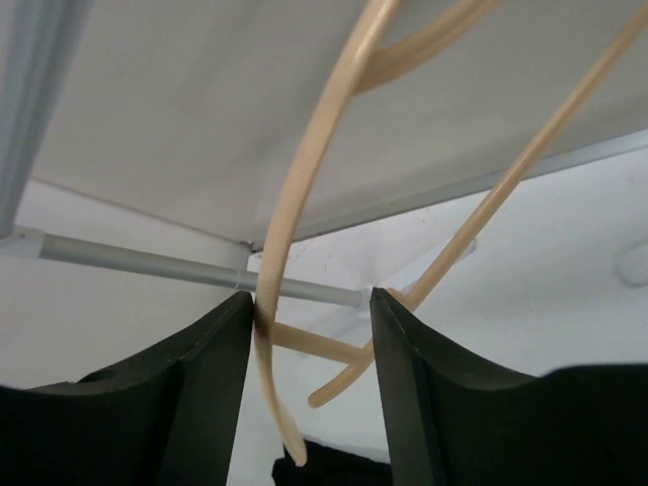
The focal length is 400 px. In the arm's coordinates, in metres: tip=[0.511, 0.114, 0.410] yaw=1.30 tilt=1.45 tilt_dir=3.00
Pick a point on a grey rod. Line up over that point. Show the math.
Grey rod: at (123, 258)
Spot straight below the gripper: (604, 392)
Error right in the image: about -0.247 m
Error up in the image: about 0.108 m
Image right, in the arm's axes = (cos(yaw), sin(yaw)) = (cos(1.30), sin(1.30)) = (0.267, 0.964)
Image up, in the arm's axes = (-sin(yaw), cos(yaw)) = (-0.964, 0.267)
Move = error right * image right + error up * image up = -0.247 * (0.267, 0.964) + 0.108 * (-0.964, 0.267) = (-0.170, -0.209) m
New position = tip + move = (0.511, 0.114) + (-0.170, -0.209) = (0.341, -0.095) m
Distance to move = sqrt((-0.170)^2 + (-0.209)^2) = 0.269 m
Lined up before moving (within 0.02 m)? 0.269 >= 0.02, so no
